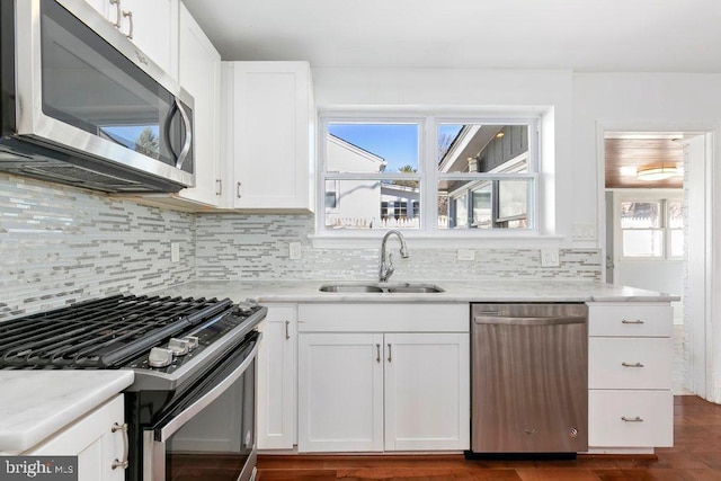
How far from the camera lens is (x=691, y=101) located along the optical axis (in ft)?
8.59

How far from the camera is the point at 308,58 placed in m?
2.40

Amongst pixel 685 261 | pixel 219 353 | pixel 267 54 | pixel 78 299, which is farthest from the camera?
pixel 685 261

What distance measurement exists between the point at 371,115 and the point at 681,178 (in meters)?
5.15

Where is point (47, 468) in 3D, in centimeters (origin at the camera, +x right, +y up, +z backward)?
(-51, -37, -62)

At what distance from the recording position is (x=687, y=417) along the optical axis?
8.13 feet

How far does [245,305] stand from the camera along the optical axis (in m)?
1.65

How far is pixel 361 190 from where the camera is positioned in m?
2.68

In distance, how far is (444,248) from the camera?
2566 mm

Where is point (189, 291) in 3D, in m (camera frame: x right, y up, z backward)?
(-0.94, -0.28, -2.10)

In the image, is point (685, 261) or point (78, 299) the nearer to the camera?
point (78, 299)

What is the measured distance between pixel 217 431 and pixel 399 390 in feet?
3.37

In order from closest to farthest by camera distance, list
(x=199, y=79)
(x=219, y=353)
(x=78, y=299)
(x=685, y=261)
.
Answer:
(x=219, y=353)
(x=78, y=299)
(x=199, y=79)
(x=685, y=261)

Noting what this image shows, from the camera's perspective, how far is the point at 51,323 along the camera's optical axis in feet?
3.79

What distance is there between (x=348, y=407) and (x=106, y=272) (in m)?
1.30

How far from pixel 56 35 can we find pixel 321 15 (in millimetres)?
1387

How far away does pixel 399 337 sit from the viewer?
6.42 ft

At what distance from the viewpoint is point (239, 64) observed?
7.13 ft

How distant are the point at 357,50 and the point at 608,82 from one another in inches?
68.4

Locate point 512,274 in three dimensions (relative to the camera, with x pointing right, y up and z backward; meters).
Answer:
(1.02, -0.23, -2.57)

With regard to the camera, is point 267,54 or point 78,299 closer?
point 78,299

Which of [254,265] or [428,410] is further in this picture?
[254,265]

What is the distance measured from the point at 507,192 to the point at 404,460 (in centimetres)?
186
